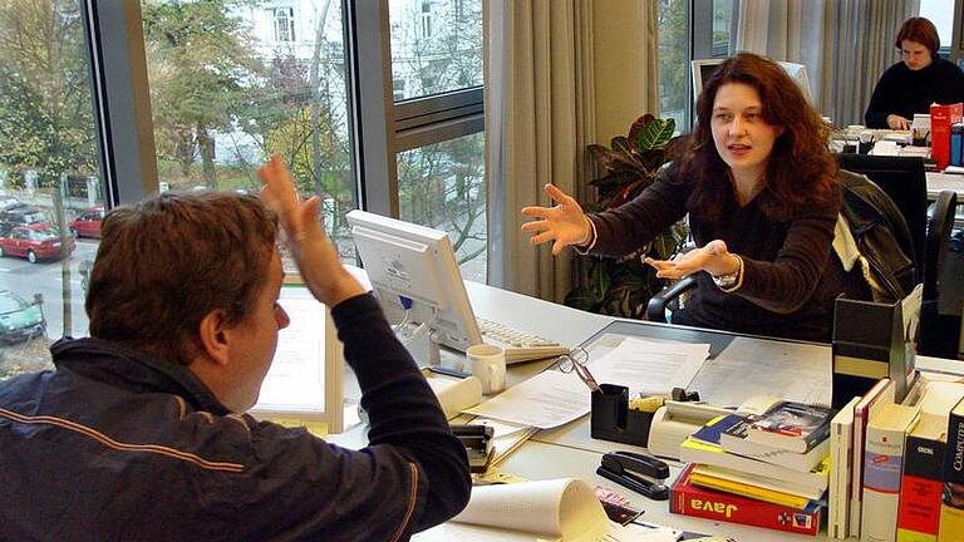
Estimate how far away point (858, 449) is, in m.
1.52
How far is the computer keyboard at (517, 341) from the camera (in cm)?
232.8
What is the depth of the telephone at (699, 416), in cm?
182.1
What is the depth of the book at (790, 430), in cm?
163.7
